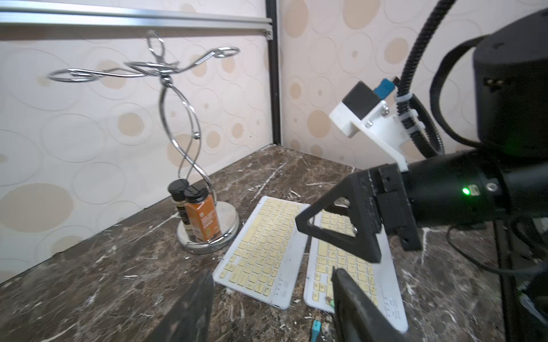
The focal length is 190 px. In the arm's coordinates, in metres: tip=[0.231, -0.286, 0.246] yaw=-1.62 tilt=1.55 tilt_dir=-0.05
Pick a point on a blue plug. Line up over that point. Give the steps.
Blue plug: pixel (316, 327)
Where the gripper would land: below the picture
Error right in the picture ≈ 0.052 m
Error up in the picture ≈ 0.084 m
Picture right, in the arm's axes = (cos(yaw), sin(yaw)) = (cos(-1.62), sin(-1.62)) = (-0.049, -0.999)
Picture up, in the arm's axes = (-sin(yaw), cos(yaw)) = (0.999, -0.049)
Move = error right × picture right + error up × picture up = 0.052 × (-0.049, -0.999) + 0.084 × (0.999, -0.049) = (0.081, -0.056) m
New position = tip + move = (0.231, -0.286) + (0.081, -0.056) = (0.312, -0.342) m
Distance to move = √(0.081² + (-0.056)²) = 0.098 m
Lined up already (within 0.02 m)? 0.098 ≥ 0.02, so no
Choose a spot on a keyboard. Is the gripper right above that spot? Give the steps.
Keyboard: pixel (257, 267)
Where the gripper would land: below the picture
Error right in the picture ≈ -0.040 m
Error up in the picture ≈ 0.177 m
Picture right, in the arm's axes = (cos(yaw), sin(yaw)) = (cos(-1.62), sin(-1.62)) = (-0.049, -0.999)
Picture up, in the arm's axes = (-sin(yaw), cos(yaw)) = (0.999, -0.049)
Move = error right × picture right + error up × picture up = -0.040 × (-0.049, -0.999) + 0.177 × (0.999, -0.049) = (0.179, 0.031) m
New position = tip + move = (0.231, -0.286) + (0.179, 0.031) = (0.410, -0.255) m
Distance to move = √(0.179² + 0.031²) = 0.182 m
Lined up (within 0.02 m)? 0.182 ≥ 0.02, so no
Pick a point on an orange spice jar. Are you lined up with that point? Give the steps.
Orange spice jar: pixel (200, 205)
Where the gripper would land: below the picture
Error right in the picture ≈ -0.141 m
Error up in the picture ≈ 0.230 m
Picture right, in the arm's axes = (cos(yaw), sin(yaw)) = (cos(-1.62), sin(-1.62)) = (-0.049, -0.999)
Picture up, in the arm's axes = (-sin(yaw), cos(yaw)) = (0.999, -0.049)
Move = error right × picture right + error up × picture up = -0.141 × (-0.049, -0.999) + 0.230 × (0.999, -0.049) = (0.237, 0.130) m
New position = tip + move = (0.231, -0.286) + (0.237, 0.130) = (0.468, -0.156) m
Distance to move = √(0.237² + 0.130²) = 0.270 m
Lined up (within 0.02 m)? 0.270 ≥ 0.02, so no
